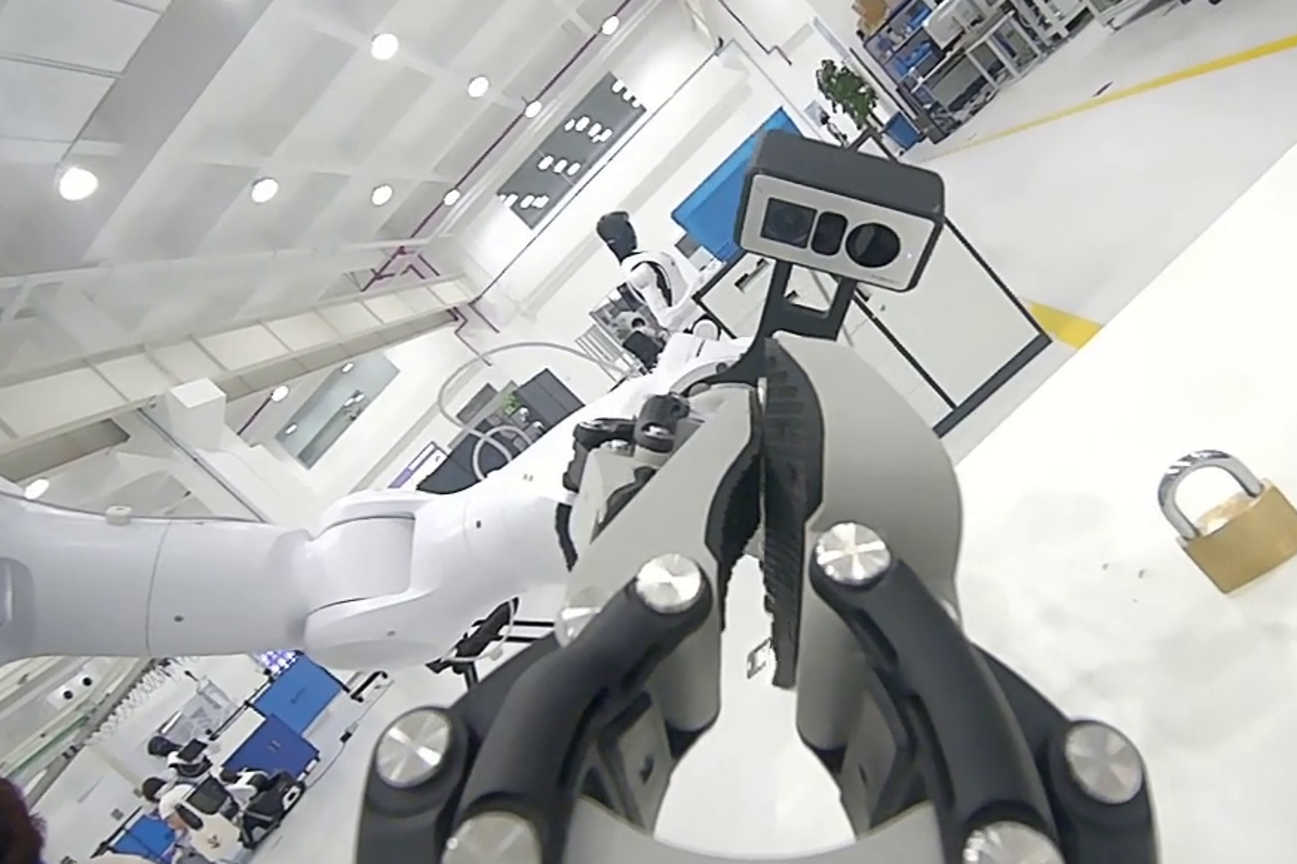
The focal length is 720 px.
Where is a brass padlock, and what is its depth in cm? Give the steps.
Location: (1241, 539)
Opposite edges: (1184, 550), (1265, 483)
Apparent span = √((1265 - 1184)² + (550 - 483)²) = 105 px
Actual span ≈ 4.1 cm
Depth = focal length · actual span / apparent span = 720 · 4.1 / 105 = 28.1 cm
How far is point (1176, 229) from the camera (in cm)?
219.1
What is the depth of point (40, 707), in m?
3.89
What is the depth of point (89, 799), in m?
3.62
